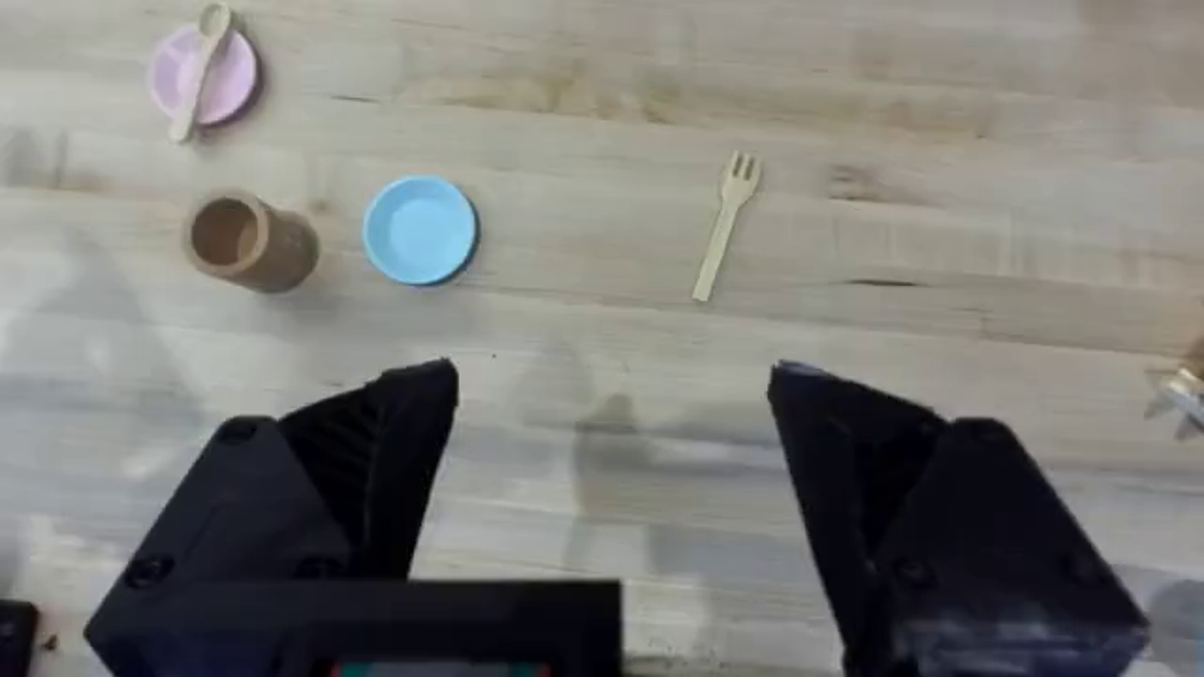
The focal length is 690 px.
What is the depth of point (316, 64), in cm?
51.1
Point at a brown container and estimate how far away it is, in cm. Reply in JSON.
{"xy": [241, 239], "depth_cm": 47.0}
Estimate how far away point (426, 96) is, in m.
0.505
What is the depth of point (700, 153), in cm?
49.4
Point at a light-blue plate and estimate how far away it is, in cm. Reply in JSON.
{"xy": [418, 230], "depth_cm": 48.8}
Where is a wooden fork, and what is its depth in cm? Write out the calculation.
Pixel: (725, 224)
Edge pixels: (709, 298), (747, 155)
Apparent size = √((747 - 709)² + (298 - 155)²) = 148 px
Physical size ≈ 10.7 cm
Depth = focal length · physical size / apparent size = 690 · 10.7 / 148 = 49.9 cm
